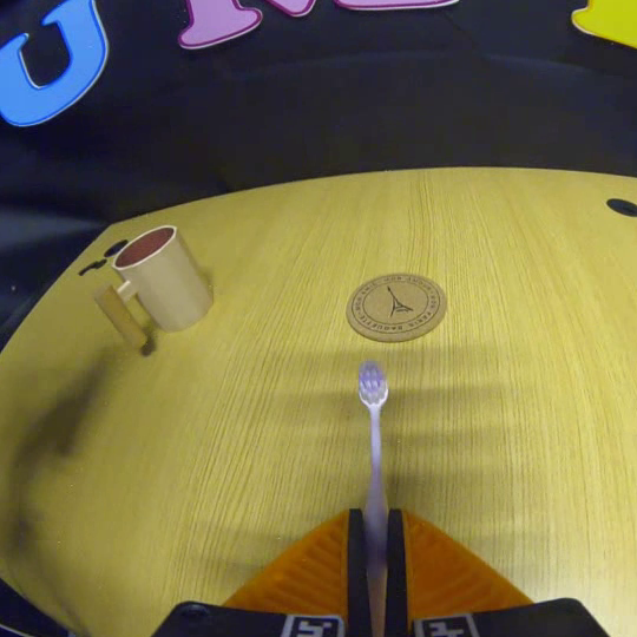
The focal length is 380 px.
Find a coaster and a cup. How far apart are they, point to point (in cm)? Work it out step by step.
Coaster: pixel (396, 307), depth ≈ 33.5 cm
Cup: pixel (168, 277), depth ≈ 32.3 cm
Offset in the image plane ≈ 21.9 cm
Depth offset = 33.5 - 32.3 = 1.2 cm
Straight-line distance = √(offset in the image plane² + depth offset²) = √(21.9² + 1.2²) = 21.9 cm
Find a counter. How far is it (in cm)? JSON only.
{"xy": [606, 389], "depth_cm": 24.0}
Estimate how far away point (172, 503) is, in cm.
23.9
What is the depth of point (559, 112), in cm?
38.5
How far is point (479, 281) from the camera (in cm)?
34.3
